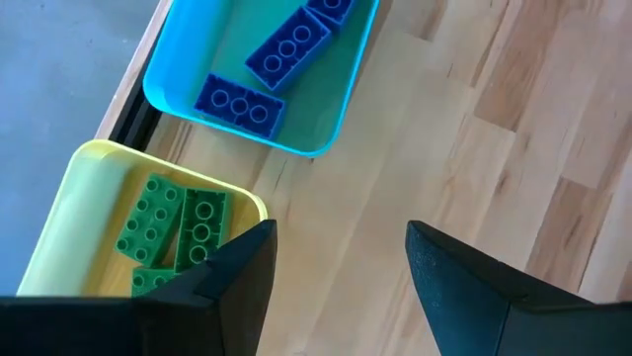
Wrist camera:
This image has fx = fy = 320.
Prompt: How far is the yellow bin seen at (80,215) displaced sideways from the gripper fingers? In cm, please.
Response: 17.0 cm left.

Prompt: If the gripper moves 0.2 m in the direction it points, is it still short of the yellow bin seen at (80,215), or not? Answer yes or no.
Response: No.

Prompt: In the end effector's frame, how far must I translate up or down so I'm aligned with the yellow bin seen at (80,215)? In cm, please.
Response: 3.9 cm down.

